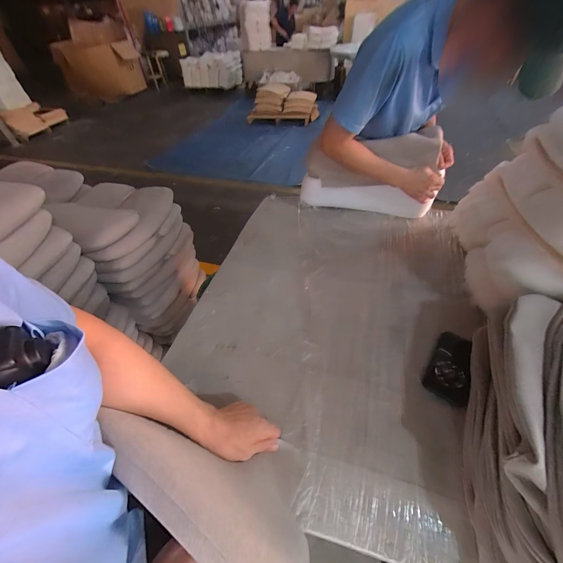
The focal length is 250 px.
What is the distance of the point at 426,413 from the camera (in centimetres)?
50.4

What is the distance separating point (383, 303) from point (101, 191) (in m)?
1.328

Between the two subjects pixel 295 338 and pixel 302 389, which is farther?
pixel 295 338

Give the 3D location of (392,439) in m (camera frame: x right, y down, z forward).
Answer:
(0.211, 0.301, 0.478)

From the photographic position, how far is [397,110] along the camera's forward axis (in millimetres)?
681

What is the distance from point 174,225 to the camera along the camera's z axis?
3.657 ft

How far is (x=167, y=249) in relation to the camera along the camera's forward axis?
3.659 feet

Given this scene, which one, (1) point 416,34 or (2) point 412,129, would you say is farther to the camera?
(2) point 412,129

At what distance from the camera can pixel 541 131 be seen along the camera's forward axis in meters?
0.625

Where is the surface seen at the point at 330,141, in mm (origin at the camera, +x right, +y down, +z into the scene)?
(144, -414, 740)

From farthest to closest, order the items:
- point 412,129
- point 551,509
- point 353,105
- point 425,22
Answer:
1. point 412,129
2. point 353,105
3. point 425,22
4. point 551,509

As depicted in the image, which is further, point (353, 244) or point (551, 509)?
point (353, 244)

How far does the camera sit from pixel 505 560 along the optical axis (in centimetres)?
34.1

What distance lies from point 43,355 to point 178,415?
229 millimetres

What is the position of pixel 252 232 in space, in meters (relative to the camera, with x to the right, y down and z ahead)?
(-0.108, -0.182, 0.925)

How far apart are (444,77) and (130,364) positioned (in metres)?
1.017

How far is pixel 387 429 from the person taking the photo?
1.606 ft

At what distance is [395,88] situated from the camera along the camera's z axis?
0.607m

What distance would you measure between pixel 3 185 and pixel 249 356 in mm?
751

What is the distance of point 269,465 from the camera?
430 millimetres

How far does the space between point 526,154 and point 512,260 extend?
0.308 m

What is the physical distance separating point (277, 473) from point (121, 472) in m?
0.242

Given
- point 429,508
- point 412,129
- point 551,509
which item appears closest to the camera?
point 551,509
